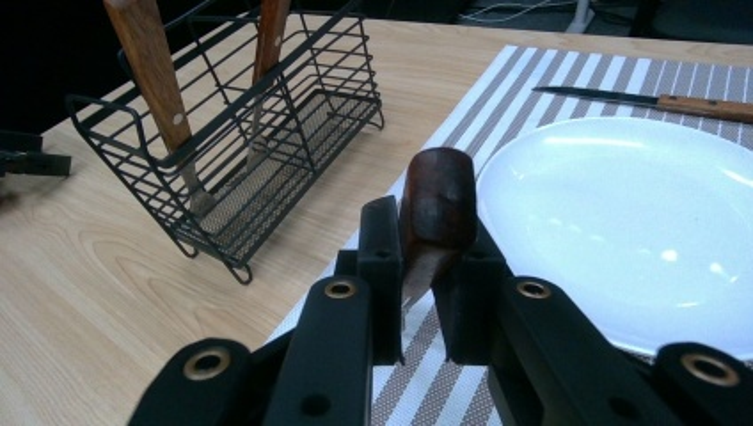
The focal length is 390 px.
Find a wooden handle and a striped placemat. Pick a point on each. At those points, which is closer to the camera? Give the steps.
Wooden handle: pixel (155, 73), depth ≈ 16.0 cm
Striped placemat: pixel (430, 393), depth ≈ 21.3 cm
Depths: 16.0 < 21.3
Closer to the camera: wooden handle
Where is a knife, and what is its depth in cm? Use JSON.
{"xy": [686, 102], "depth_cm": 32.4}
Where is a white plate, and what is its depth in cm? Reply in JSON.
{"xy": [615, 196], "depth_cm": 27.8}
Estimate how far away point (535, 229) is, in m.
0.270
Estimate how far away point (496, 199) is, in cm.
28.4
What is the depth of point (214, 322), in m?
0.269
